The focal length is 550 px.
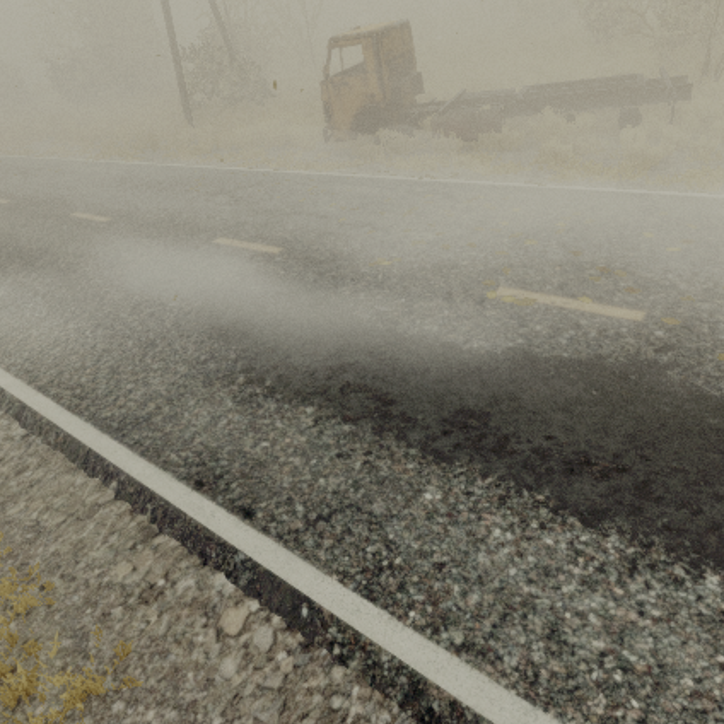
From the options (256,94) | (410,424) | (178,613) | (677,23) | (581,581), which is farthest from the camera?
(256,94)

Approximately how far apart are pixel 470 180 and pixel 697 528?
7.93 m

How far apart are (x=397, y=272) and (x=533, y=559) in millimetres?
4119

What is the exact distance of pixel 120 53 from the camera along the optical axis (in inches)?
1224

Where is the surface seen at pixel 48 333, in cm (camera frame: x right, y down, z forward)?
(-406, -38, 723)

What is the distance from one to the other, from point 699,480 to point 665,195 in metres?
5.49

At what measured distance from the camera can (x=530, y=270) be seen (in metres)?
6.16

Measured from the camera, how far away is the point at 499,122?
1160 cm

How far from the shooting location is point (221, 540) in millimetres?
4031

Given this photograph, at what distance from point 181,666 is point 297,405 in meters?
2.17

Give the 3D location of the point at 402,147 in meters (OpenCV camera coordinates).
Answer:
(0.93, -4.96, 12.32)

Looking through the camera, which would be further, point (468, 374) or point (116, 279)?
point (116, 279)

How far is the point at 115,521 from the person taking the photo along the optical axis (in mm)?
4546

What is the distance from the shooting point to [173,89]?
3248cm

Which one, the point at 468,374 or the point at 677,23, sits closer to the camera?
the point at 468,374

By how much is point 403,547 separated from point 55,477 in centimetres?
340

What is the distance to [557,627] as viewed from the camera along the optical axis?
3.04 metres

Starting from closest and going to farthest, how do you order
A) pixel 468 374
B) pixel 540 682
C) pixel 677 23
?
pixel 540 682
pixel 468 374
pixel 677 23

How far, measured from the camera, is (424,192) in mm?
9275

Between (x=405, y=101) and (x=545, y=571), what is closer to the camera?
(x=545, y=571)

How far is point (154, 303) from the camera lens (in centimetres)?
732

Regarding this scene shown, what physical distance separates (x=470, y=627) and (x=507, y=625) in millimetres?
208

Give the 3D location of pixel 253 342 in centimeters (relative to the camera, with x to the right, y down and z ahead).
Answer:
(-118, -23, 602)
